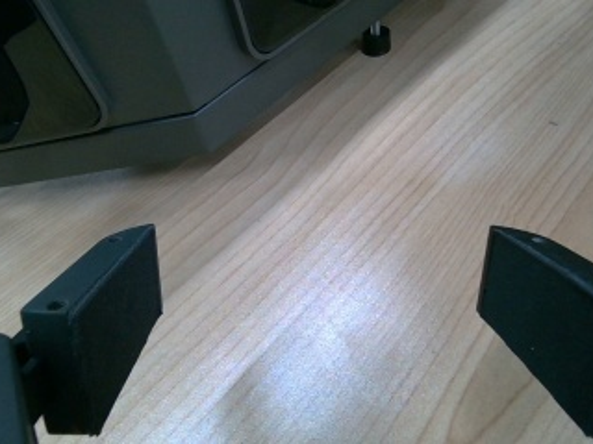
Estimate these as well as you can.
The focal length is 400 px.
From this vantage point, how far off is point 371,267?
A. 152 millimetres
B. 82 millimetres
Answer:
A. 152 millimetres
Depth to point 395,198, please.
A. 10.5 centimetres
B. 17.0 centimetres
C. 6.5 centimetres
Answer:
B. 17.0 centimetres
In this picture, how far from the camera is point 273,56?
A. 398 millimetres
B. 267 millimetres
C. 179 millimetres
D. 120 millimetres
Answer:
C. 179 millimetres
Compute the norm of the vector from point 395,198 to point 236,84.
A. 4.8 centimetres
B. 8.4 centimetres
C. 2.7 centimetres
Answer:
B. 8.4 centimetres
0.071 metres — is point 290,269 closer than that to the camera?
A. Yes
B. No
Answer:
B. No
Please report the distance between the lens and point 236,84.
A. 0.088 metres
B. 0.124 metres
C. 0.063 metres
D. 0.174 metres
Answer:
D. 0.174 metres
